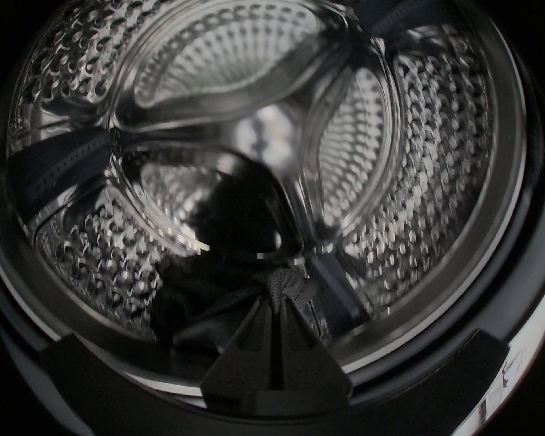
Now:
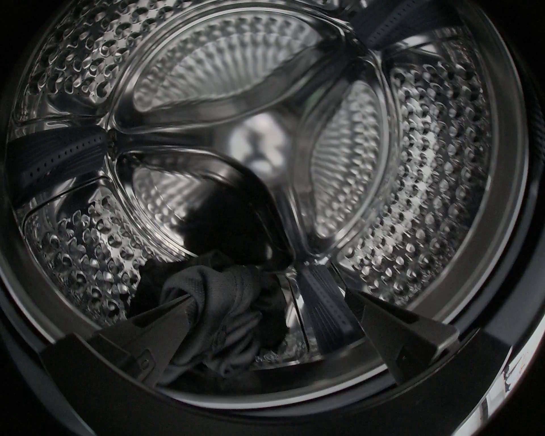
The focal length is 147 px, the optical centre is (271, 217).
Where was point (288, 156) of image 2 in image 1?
[297, 148]
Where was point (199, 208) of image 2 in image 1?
[208, 201]
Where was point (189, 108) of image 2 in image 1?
[192, 103]
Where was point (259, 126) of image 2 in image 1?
[266, 118]
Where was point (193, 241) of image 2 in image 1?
[205, 233]
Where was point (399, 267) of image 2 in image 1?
[402, 255]
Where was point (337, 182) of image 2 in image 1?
[340, 169]
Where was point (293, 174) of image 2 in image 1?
[302, 165]
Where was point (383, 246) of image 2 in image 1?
[386, 233]
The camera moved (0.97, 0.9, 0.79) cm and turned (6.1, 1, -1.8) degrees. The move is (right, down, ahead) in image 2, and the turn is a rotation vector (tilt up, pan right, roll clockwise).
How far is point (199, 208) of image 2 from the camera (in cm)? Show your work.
Match in image 1: (208, 201)
Lens distortion: small
Without the rotation = (208, 201) rotated by (-6.1, -1, 1.8) degrees = (206, 215)
Parallax in x = 206 − 199 = 7 px, too small to triangulate
Estimated depth ≈ 22.5 cm
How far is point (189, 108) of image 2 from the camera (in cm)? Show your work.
Match in image 1: (192, 103)
Lens distortion: too large to triangulate
Estimated depth ≈ 14.8 cm
